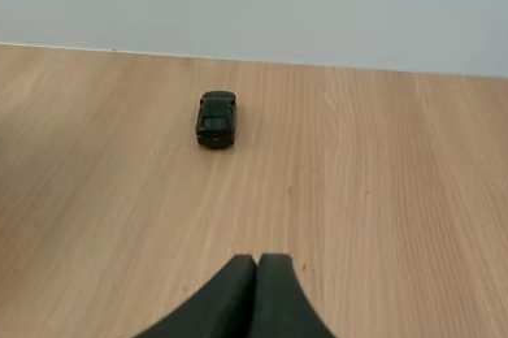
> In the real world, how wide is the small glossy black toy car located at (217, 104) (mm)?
27 millimeters.
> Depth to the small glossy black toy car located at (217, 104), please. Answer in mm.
377 millimeters.
